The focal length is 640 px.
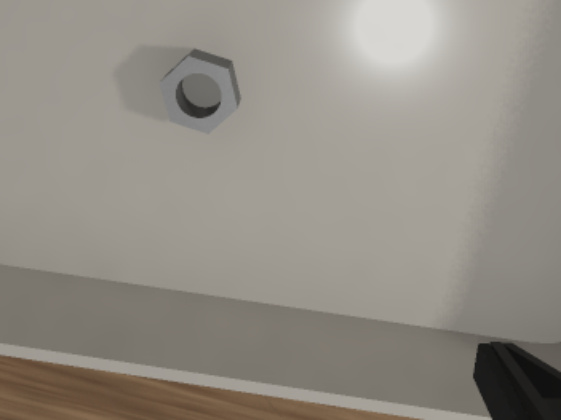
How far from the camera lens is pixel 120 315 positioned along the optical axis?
0.192 meters

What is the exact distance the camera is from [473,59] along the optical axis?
0.173 m

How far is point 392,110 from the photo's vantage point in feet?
0.590

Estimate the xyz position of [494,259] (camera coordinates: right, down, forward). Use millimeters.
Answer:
(65, 15, 199)

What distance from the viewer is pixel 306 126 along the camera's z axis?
0.183 metres

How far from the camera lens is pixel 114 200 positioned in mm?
195

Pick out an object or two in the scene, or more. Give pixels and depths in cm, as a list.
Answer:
- nut (186,107): 17.5 cm
- tray (379,10): 16.8 cm

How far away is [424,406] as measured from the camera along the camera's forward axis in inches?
6.97

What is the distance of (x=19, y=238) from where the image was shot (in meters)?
0.202

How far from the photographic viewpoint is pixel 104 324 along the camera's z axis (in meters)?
0.187
